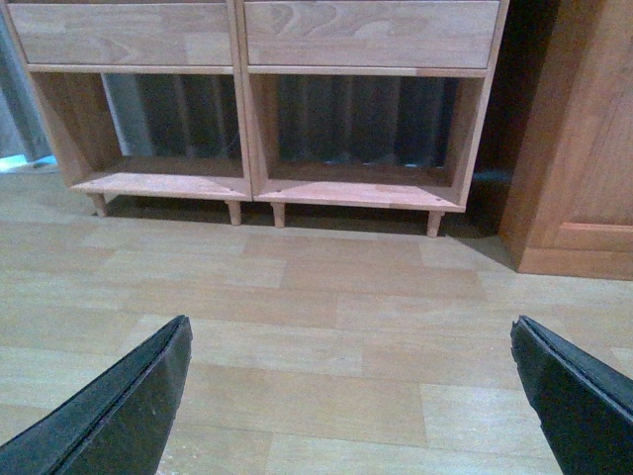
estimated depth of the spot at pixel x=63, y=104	109.8 cm.
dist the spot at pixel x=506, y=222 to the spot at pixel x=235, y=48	81.5 cm.
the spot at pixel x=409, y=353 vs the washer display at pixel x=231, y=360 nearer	Washer display not found.
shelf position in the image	x=247, y=99
